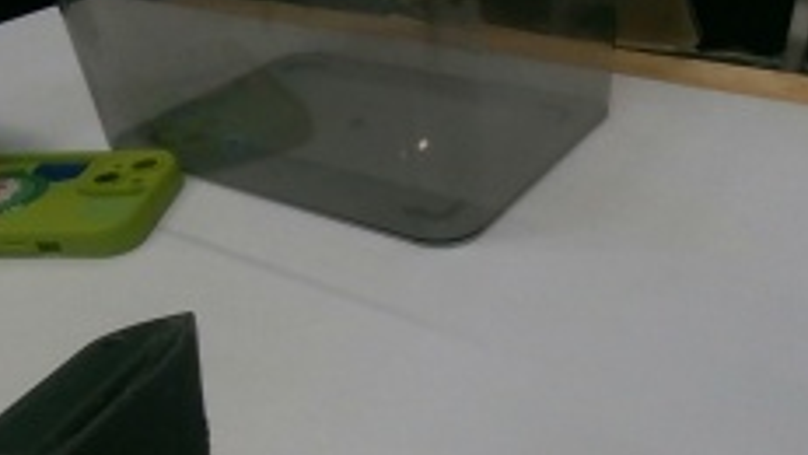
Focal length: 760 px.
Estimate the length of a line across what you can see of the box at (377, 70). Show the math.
Actual size ≈ 24.9 cm
Endpoints: (85, 70), (606, 70)
Size in pixels = 606 − 85 = 521 px
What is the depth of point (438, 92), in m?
0.27
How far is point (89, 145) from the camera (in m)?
0.41
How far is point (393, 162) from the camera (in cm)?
29.0
